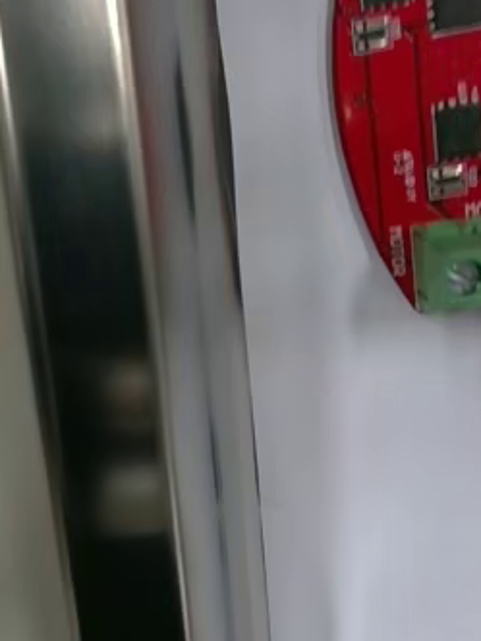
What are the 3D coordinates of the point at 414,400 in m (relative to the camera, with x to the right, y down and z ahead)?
(0.023, 0.011, 0.103)

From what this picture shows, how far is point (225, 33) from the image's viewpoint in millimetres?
92

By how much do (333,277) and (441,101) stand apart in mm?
23

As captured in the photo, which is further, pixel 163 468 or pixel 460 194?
pixel 460 194

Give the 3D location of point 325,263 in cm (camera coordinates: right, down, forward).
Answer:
(1.0, -0.7, 9.8)

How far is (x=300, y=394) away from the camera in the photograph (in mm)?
101

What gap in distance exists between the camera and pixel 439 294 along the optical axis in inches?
3.40

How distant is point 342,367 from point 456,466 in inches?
0.84

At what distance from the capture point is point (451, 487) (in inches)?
4.17

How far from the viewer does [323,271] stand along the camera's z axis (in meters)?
0.099

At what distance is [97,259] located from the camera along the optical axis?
2.52 inches

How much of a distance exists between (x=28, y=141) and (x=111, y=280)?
13 millimetres

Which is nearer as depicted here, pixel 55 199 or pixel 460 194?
pixel 55 199

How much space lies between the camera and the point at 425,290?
9.2 centimetres

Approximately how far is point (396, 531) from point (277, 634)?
0.073 feet

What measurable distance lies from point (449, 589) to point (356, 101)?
6.7 cm

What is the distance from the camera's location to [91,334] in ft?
0.213

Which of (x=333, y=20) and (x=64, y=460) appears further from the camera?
(x=333, y=20)

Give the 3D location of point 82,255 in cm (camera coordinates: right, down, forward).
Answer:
(-1.3, -0.5, 6.4)

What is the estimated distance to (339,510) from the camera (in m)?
0.104

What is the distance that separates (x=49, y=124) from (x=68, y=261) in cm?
1.1
